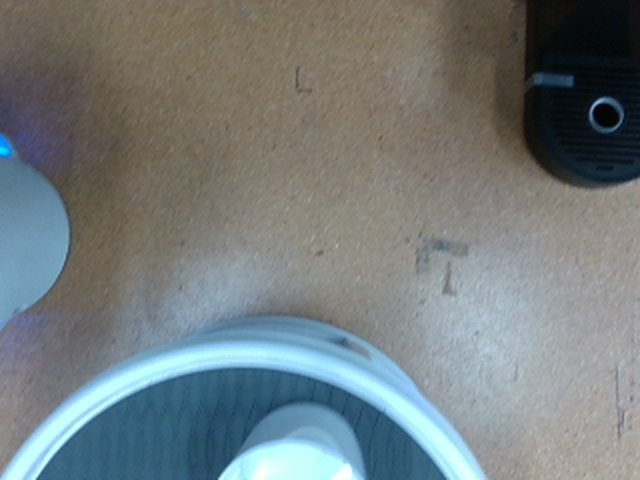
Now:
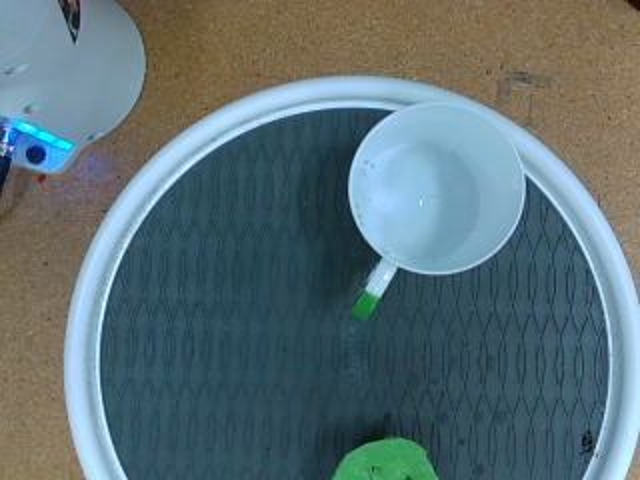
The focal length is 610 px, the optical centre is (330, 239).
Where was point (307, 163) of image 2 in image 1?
[194, 423]
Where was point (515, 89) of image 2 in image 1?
[433, 256]
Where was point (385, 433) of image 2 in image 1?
out of view
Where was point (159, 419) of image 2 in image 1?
out of view
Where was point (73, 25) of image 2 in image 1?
out of view
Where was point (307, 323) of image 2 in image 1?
out of view
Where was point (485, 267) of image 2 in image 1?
out of view
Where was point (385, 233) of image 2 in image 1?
out of view
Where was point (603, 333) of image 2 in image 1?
out of view
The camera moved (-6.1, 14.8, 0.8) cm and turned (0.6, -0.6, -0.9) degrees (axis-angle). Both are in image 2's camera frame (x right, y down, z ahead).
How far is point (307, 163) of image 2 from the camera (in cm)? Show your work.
Match in image 1: (194, 423)
Lens distortion: small
With the camera's turn undone = (194, 423) rotated by (-0.6, 0.6, 0.9) degrees = (197, 427)
Disparity in y = 427 - 163 = 264 px
Pixels from centre = 427 - 239 = 188 px
Depth = (focal length * move down - pixels from centre * move ahead) / disparity = (610 * 14.8 - 188 * 0.8) / 264 = (9028 - 150.4) / 264 = 8877.6 / 264 = 33.6 cm
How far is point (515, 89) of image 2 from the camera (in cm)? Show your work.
Match in image 1: (433, 256)
Lens distortion: small
With the camera's turn undone = (433, 256) rotated by (-0.6, 0.6, 0.9) degrees = (439, 264)
Disparity in y = 264 - 89 = 175 px
Pixels from centre = 264 - 239 = 25 px
Depth = (focal length * move down - pixels from centre * move ahead) / disparity = (610 * 14.8 - 25 * 0.8) / 175 = (9028 - 20) / 175 = 9008 / 175 = 51.5 cm
